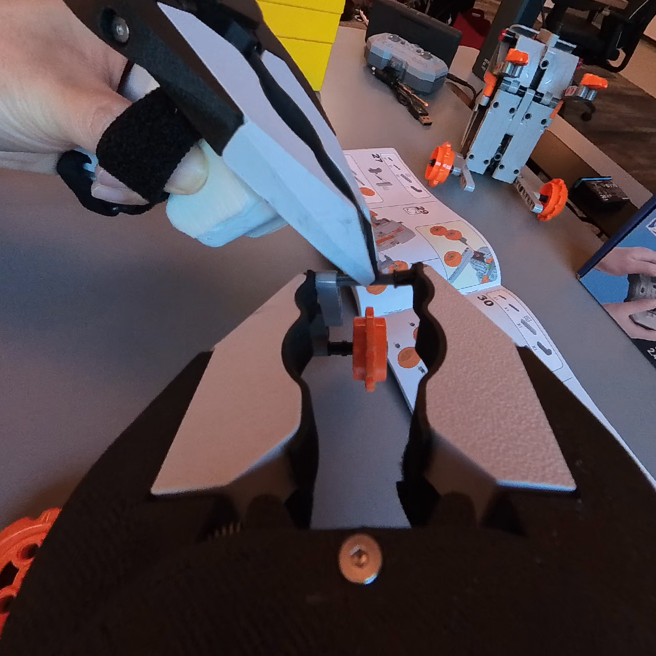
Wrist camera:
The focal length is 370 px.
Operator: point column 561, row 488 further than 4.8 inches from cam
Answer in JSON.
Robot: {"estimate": false}
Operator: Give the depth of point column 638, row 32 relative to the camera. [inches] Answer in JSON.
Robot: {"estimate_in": 77.3}
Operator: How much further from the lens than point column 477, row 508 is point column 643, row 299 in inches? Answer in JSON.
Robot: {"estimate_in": 7.2}
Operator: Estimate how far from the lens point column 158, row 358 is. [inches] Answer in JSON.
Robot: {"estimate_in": 7.8}
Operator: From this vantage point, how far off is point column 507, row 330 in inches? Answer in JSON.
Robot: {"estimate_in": 9.5}
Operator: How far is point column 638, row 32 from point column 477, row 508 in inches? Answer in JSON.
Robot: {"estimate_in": 129.1}
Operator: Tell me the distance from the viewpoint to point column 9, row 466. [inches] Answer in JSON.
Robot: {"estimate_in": 6.5}
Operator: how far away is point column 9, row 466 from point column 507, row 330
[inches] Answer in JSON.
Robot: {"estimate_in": 10.4}
